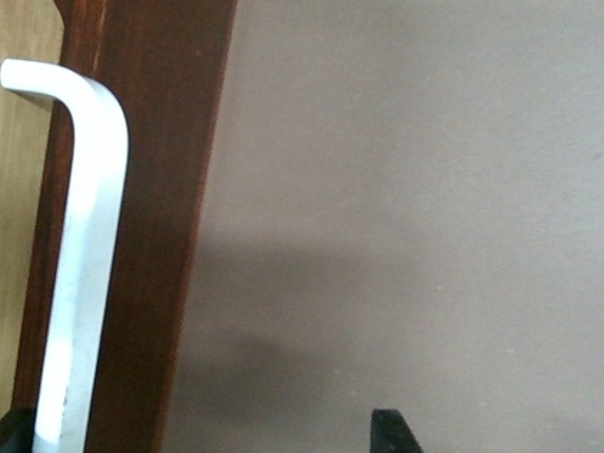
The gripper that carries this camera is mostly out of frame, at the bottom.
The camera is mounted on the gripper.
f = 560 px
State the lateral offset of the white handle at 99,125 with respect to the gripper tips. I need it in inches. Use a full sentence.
I need to move sideways to line up with the white handle at 99,125, and the move is 0.8in left.
